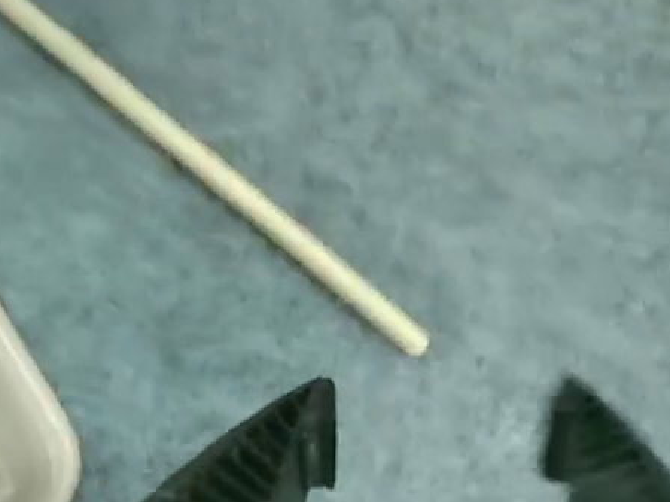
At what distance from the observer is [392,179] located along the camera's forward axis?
0.170 meters

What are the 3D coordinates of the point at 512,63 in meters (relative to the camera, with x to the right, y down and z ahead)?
(0.048, -0.050, 0.179)

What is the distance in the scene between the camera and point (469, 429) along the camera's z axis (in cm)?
15.5

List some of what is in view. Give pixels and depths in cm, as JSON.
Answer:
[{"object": "loose chopstick", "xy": [194, 160], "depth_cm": 16.8}]

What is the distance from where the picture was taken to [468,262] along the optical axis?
16.5cm

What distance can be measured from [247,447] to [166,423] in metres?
0.055

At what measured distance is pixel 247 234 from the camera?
0.544 feet

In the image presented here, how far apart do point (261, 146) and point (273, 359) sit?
0.175 ft

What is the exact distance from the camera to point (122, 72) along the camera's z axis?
17.5 cm

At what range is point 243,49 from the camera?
0.178 metres

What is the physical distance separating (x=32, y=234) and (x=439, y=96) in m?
0.106

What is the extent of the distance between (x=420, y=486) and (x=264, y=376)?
44 millimetres

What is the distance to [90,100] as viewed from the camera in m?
0.173

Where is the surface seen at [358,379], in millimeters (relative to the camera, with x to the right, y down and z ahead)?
(5, 30, 158)

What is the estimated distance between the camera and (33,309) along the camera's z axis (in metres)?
0.161
